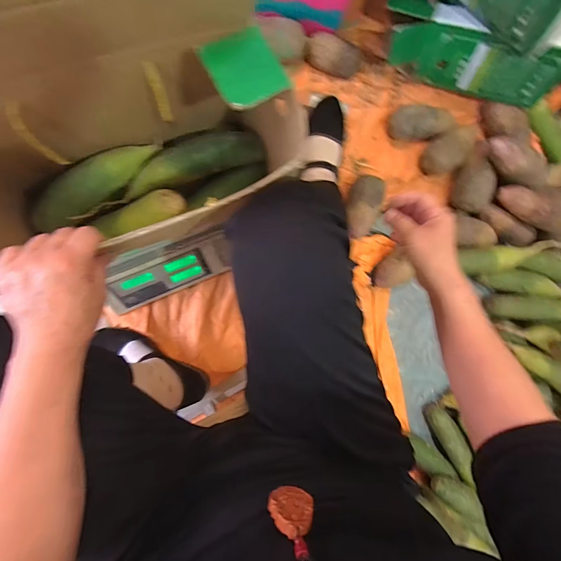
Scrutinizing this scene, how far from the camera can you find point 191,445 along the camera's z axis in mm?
362

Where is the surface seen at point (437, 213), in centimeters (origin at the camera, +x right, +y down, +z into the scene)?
(18.9, -8.0, 39.0)

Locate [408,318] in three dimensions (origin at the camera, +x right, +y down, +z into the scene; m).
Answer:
(0.294, 0.089, 0.747)

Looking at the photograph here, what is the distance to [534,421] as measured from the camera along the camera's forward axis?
1.006 feet

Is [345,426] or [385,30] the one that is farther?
[385,30]

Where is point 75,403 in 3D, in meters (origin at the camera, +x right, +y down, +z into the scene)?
(-0.179, 0.107, 0.283)

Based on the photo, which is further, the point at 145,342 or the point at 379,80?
the point at 379,80

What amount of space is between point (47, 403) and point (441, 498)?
773mm

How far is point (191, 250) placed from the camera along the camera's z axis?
0.58 meters

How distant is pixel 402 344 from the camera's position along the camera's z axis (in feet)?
2.48

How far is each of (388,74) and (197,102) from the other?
19.93 inches

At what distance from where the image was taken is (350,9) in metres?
0.70

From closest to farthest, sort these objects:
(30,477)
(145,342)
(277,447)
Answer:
(30,477)
(277,447)
(145,342)

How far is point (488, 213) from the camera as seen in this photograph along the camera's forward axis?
721 millimetres

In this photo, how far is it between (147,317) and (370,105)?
0.66 meters

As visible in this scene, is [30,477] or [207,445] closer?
[30,477]

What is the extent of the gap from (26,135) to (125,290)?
0.32 meters

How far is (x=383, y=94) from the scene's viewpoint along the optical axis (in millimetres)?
716

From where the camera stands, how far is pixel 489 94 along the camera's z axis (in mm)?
687

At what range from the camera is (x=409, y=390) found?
0.78 metres

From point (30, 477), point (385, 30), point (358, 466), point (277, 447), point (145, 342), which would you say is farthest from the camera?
point (385, 30)

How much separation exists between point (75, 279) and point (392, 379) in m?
0.68

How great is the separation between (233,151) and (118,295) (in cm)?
34.6
